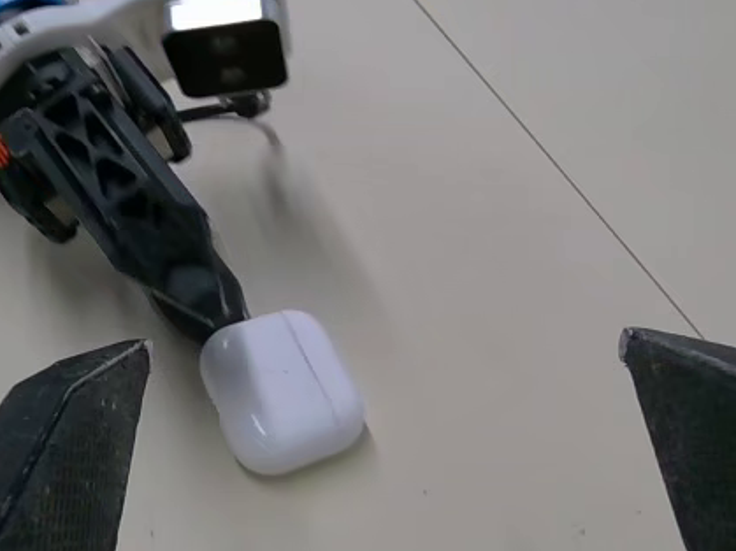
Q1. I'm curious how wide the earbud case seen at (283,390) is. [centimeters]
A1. 4.5 cm.

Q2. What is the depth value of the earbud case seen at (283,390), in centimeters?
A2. 22.8 cm.

